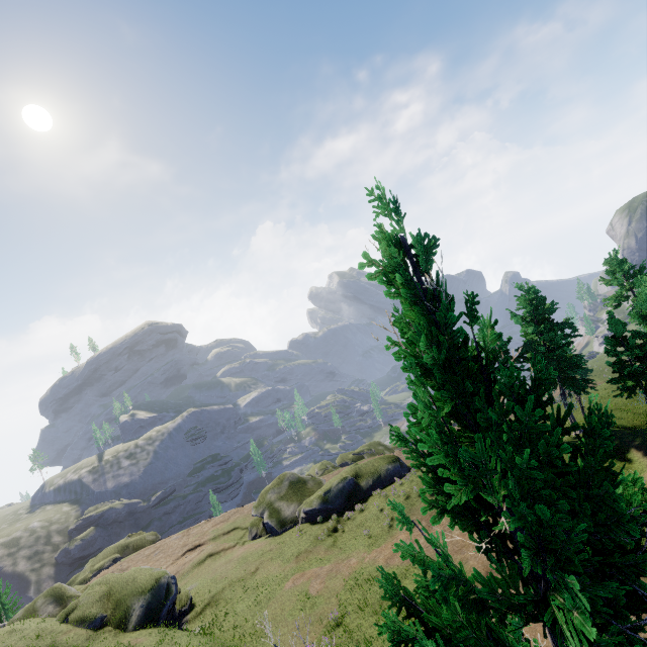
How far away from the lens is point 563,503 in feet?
7.07

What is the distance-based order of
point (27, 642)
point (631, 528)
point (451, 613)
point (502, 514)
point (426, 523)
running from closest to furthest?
point (631, 528) < point (502, 514) < point (451, 613) < point (426, 523) < point (27, 642)

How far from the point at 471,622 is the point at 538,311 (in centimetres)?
2946

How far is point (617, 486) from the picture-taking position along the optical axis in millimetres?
2359

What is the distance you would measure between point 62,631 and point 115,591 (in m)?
4.05

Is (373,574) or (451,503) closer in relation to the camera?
(451,503)

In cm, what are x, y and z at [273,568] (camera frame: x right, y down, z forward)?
(-464, 2272, 2998)

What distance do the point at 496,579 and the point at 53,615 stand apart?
48330 millimetres

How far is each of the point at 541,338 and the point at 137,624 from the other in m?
41.1

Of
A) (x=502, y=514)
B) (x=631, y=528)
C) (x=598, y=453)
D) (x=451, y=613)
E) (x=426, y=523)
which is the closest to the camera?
(x=631, y=528)

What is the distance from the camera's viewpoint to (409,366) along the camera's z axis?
2.90 meters

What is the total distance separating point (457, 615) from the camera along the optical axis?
3.20 metres

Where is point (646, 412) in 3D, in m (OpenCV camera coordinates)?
(27.46, 7.61, 27.50)

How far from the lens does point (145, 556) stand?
5041cm

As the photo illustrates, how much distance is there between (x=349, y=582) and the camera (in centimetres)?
2283

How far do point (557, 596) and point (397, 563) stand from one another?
24.9 meters

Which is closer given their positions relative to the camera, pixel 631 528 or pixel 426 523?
pixel 631 528

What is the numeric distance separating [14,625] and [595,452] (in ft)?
166

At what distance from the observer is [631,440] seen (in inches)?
911

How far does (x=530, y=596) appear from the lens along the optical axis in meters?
2.76

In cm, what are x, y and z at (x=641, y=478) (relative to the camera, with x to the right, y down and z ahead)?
(301, 147, 307)

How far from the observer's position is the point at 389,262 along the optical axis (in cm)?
303
